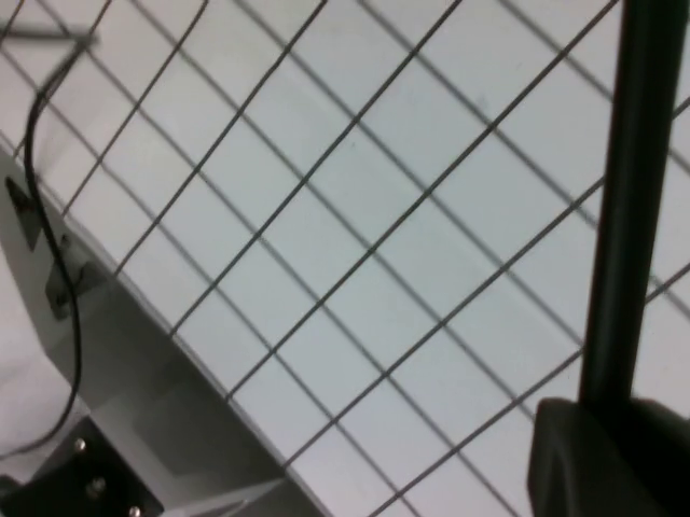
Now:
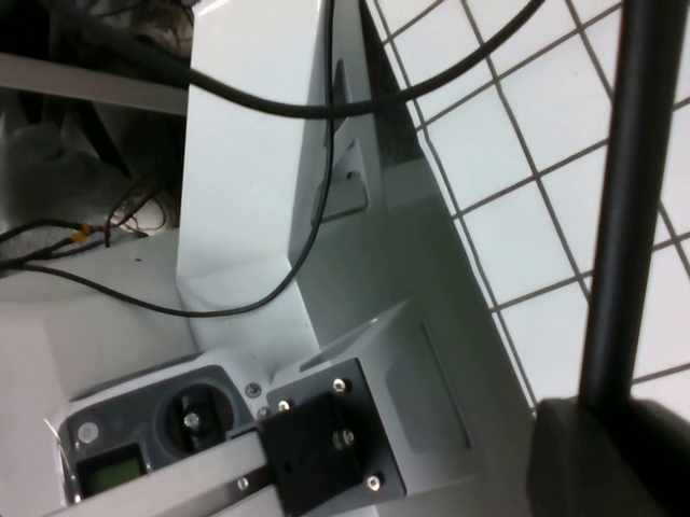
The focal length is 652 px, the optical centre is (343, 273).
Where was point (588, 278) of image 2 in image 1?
[229, 196]
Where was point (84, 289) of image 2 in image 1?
out of view
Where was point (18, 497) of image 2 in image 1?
out of view
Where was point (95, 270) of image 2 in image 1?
out of view
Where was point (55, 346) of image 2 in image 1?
out of view
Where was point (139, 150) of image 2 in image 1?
out of view
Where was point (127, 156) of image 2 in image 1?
out of view
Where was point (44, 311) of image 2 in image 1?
out of view
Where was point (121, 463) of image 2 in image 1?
out of view
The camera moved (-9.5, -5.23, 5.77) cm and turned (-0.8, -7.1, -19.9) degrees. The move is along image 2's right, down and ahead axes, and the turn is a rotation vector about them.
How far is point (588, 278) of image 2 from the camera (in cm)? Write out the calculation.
Same point in image 1: (229, 196)
Lens distortion: small
Corrected for the turn = (229, 196) rotated by (0.8, 7.1, 19.9) degrees = (343, 168)
Shift in x = 343 − 588 = -245 px
Pixels from centre = 343 − 343 = 0 px
Depth = (focal length × move right − pixels from centre × move ahead) ÷ shift = (652 × (-9.5) − 0 × 5.77) ÷ (-245) = (-6194 − 0) ÷ (-245) = -6194 ÷ (-245) = 25.3 cm
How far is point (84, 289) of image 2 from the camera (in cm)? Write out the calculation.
Same point in image 1: out of view, so can't triangulate
Depth by eye ≈ 48.3 cm
